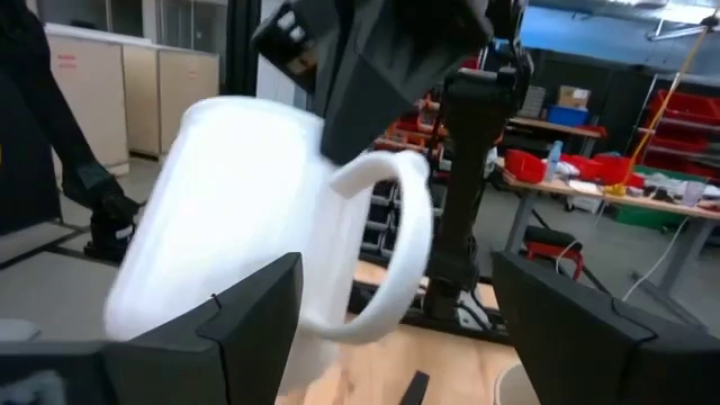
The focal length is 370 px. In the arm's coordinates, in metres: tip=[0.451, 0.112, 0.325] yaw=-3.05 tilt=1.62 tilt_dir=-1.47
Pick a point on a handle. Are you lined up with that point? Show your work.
Handle: at (378, 167)
Where the gripper would land if lowered straight down: (397, 265)
Offset right in the picture ~ -0.009 m
Offset up in the picture ~ 0.012 m
Picture right, in the arm's axes = (cos(yaw), sin(yaw)) = (cos(-3.05), sin(-3.05)) = (-0.996, -0.091)
Picture up, in the arm's axes = (-sin(yaw), cos(yaw)) = (0.091, -0.996)
Move = offset right * picture right + offset up * picture up = -0.009 * (-0.996, -0.091) + 0.012 * (0.091, -0.996) = (0.010, -0.011) m
Goal = tip + move = (0.451, 0.112) + (0.010, -0.011) = (0.461, 0.101) m
Distance to move = sqrt(0.010**2 + (-0.011)**2) = 0.015 m
Lined up (within 0.02 m)? 0.015 < 0.02, so yes
